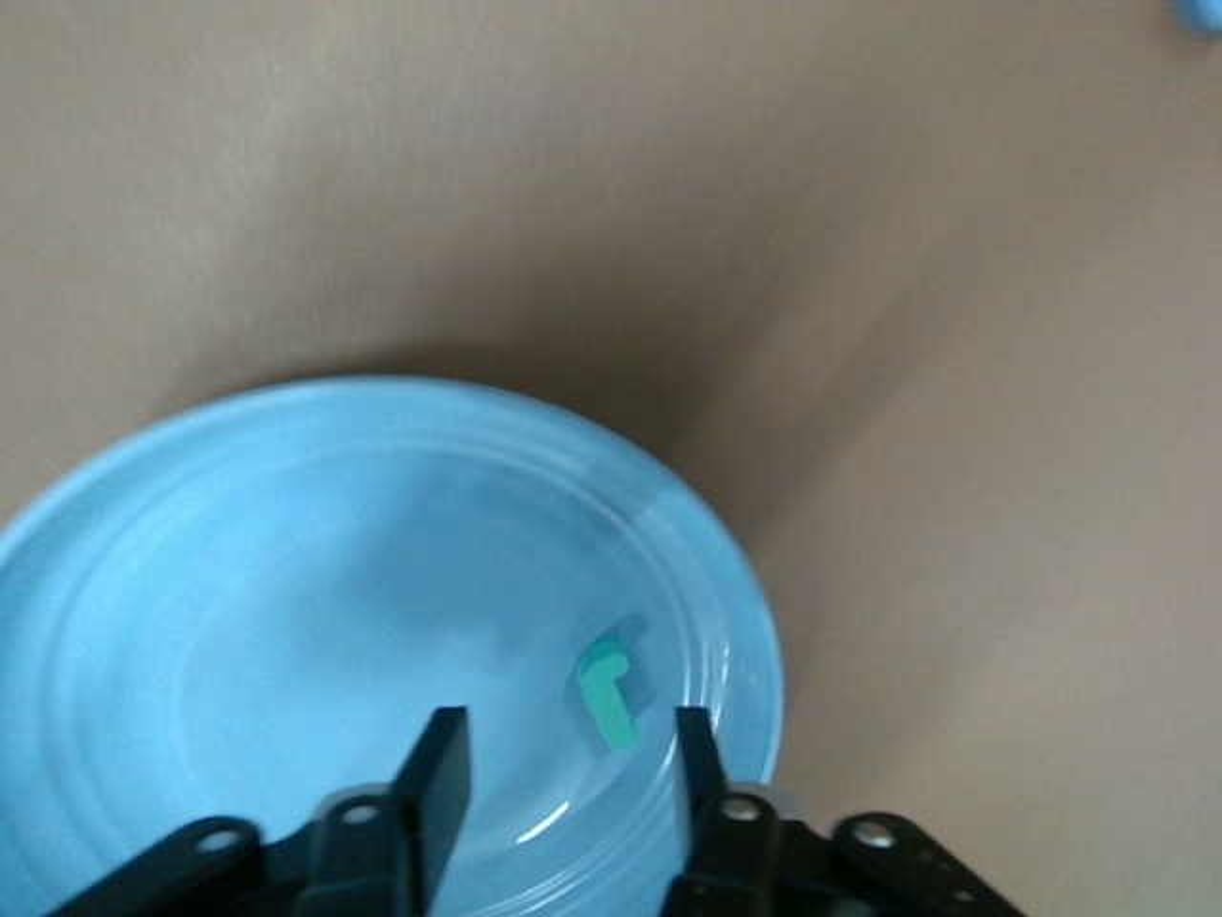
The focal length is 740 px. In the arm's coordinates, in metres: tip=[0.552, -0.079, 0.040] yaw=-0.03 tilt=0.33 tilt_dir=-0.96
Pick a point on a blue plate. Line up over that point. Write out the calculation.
Blue plate: at (249, 600)
Spot straight below the gripper: (549, 645)
Error right in the picture ~ -0.073 m
Error up in the picture ~ 0.024 m
Picture right, in the arm's axes = (cos(yaw), sin(yaw)) = (cos(-0.03), sin(-0.03)) = (1.000, -0.030)
Picture up, in the arm's axes = (-sin(yaw), cos(yaw)) = (0.030, 1.000)
Move = error right * picture right + error up * picture up = -0.073 * (1.000, -0.030) + 0.024 * (0.030, 1.000) = (-0.072, 0.026) m
Target = tip + move = (0.552, -0.079) + (-0.072, 0.026) = (0.480, -0.053) m
Length of the move = sqrt((-0.072)**2 + 0.026**2) = 0.077 m
Lined up before moving (within 0.02 m)? 0.077 >= 0.02, so no
